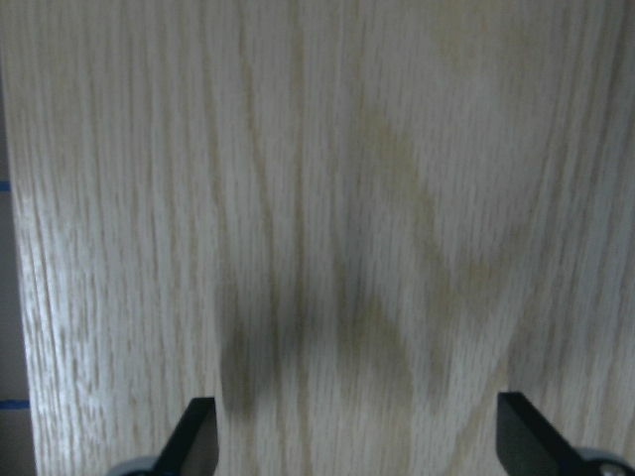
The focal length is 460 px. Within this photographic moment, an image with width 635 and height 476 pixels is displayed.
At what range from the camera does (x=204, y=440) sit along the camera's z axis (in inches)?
5.19

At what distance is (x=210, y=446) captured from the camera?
0.14m

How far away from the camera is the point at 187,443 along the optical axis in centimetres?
11.8

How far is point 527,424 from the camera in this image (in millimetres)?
124

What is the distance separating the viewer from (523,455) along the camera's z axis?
0.414 feet
